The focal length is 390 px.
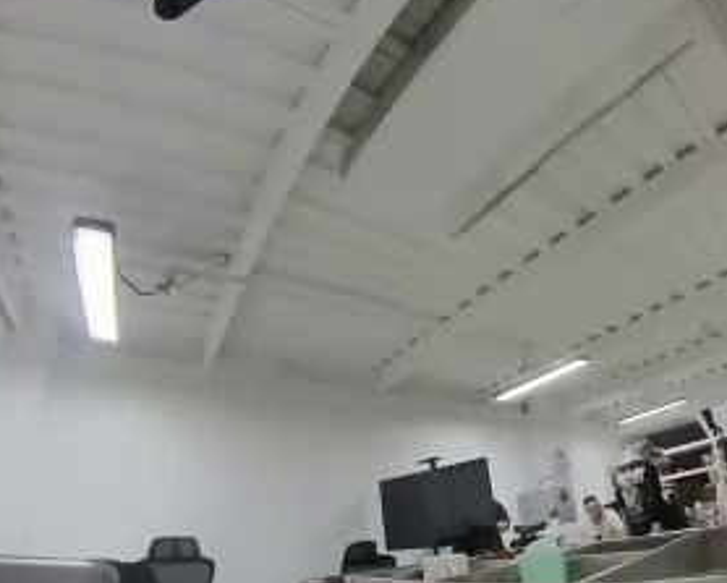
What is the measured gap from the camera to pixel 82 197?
2.144m

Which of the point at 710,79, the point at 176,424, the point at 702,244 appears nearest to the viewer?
the point at 710,79

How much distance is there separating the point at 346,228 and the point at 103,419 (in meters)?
2.586

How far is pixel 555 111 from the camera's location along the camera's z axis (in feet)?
5.130

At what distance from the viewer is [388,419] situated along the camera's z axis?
167.30 inches

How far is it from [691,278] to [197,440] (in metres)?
4.779

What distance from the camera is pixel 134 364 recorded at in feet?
11.122

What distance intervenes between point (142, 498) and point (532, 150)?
3.635 metres

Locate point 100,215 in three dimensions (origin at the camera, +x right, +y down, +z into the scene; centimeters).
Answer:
(-157.1, -51.9, 228.1)

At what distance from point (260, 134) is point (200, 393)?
2.474 m

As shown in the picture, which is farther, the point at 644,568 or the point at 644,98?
the point at 644,98

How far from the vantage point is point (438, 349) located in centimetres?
371.0

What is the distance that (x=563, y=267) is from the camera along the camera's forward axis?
2.662m

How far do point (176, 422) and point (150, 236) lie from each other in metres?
1.707

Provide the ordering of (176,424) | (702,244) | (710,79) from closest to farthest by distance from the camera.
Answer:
(710,79), (702,244), (176,424)

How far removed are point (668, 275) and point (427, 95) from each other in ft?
9.538

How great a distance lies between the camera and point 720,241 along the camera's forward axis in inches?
101.39

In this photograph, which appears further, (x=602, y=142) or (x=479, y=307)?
(x=479, y=307)

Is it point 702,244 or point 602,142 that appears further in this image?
point 702,244

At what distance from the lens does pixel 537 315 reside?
3550mm

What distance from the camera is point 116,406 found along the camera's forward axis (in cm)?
312.0

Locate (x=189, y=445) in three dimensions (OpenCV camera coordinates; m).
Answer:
(-1.576, 1.281, 3.213)

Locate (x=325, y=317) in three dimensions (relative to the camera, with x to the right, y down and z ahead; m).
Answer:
(-0.325, 0.216, 3.413)
